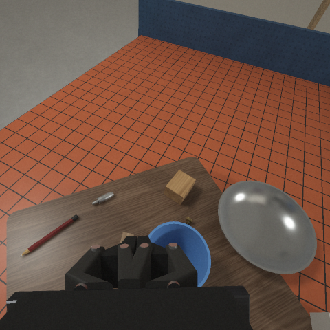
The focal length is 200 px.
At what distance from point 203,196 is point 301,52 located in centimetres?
59.4

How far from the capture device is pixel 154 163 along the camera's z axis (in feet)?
1.319

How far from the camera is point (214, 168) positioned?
41.3cm

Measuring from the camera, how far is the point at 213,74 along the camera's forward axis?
648 millimetres

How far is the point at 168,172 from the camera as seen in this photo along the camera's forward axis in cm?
39.2

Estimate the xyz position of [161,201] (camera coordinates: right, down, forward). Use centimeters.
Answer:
(-0.6, 6.5, 35.3)

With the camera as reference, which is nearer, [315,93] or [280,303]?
[280,303]

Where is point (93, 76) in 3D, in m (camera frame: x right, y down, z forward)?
(-0.215, -0.264, 0.573)

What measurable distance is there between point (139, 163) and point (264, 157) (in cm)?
27.4

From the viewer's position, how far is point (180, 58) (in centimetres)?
69.4

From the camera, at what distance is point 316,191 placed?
40.6 centimetres

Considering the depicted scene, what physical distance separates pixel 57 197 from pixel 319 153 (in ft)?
1.848

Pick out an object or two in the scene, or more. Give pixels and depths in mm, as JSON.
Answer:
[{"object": "bolt", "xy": [188, 221], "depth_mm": 328}, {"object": "pencil", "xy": [50, 235], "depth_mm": 287}, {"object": "plug", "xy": [103, 198], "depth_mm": 331}, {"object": "bowl", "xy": [266, 227], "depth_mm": 343}, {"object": "block", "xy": [179, 187], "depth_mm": 341}]

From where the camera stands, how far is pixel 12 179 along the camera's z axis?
0.343 metres

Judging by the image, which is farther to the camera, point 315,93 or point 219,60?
point 219,60

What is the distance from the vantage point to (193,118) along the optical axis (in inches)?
19.80

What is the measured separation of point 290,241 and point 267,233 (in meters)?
0.032

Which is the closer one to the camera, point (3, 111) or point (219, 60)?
point (219, 60)
